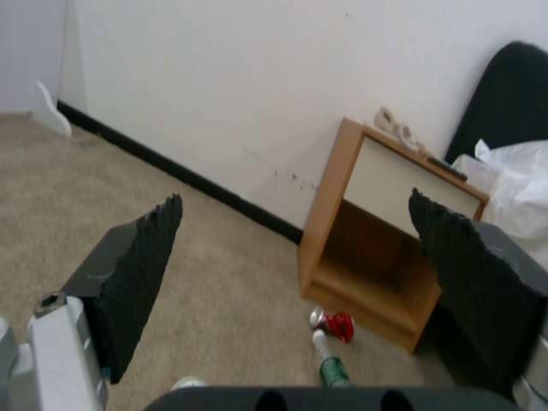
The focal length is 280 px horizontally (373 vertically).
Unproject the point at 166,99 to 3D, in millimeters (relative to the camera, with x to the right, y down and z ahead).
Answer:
(-425, -309, 1088)

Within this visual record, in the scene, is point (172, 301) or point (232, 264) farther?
point (232, 264)

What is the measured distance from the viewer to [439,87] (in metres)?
1.02

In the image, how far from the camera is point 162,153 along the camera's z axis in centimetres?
113.2

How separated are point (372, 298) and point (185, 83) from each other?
90.6cm

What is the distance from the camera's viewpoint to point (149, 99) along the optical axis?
1.09 m

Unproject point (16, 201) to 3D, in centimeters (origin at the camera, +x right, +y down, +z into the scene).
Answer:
(-63.0, -0.5, 67.1)

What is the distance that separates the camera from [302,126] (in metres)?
1.08

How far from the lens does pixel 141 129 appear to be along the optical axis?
3.662 ft

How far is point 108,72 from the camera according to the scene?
1079mm

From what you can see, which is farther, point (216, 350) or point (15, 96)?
point (15, 96)

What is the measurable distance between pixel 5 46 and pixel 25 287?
705 mm

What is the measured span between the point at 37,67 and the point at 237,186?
773mm

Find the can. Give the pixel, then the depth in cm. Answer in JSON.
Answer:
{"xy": [337, 325], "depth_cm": 79.5}

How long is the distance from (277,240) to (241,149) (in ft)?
1.01

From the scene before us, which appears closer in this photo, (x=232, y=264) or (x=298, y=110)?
(x=232, y=264)

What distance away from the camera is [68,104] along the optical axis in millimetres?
1112

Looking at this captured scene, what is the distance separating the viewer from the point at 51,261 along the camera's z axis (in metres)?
0.58
